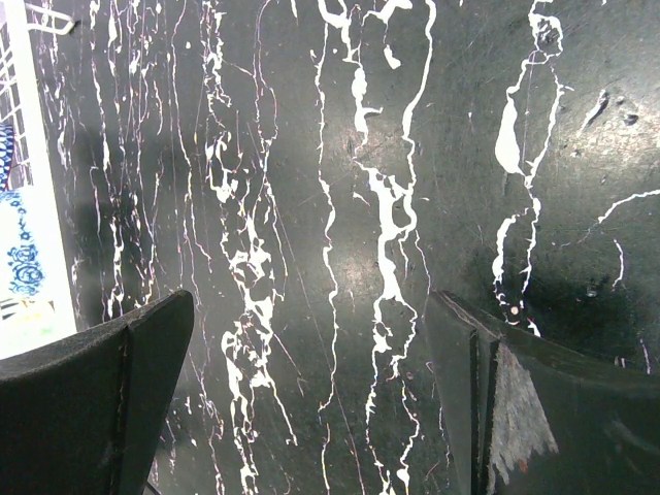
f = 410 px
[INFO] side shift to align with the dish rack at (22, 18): left by 0.25 m
